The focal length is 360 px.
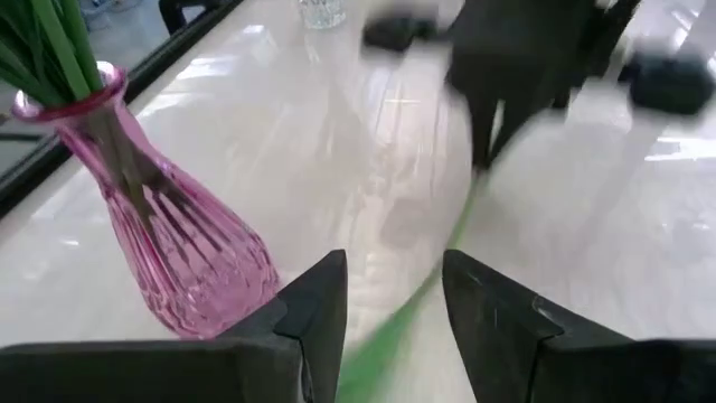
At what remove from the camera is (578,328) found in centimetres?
6.1

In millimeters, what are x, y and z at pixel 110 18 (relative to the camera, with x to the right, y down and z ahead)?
(-2058, -1531, 2938)

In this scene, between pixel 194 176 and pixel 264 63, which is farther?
pixel 264 63

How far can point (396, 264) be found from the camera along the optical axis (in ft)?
0.76

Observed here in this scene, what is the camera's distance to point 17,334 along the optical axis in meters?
0.22

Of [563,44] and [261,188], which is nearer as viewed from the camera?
[563,44]

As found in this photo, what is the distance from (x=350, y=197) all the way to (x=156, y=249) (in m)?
0.14

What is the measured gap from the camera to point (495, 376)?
0.07 m

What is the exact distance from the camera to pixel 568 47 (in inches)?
6.17

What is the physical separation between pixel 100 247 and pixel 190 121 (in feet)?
0.52

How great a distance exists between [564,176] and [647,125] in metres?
0.10

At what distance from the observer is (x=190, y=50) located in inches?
19.08

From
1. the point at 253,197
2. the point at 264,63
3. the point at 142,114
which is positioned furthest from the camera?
the point at 264,63

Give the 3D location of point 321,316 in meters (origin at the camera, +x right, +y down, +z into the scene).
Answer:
(-0.008, 0.022, 0.071)

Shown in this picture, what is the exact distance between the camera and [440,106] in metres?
0.34

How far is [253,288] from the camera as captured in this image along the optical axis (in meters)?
0.20

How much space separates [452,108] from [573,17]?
7.35 inches

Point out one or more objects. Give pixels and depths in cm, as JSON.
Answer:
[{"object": "green stem", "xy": [431, 284], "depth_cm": 21.9}]
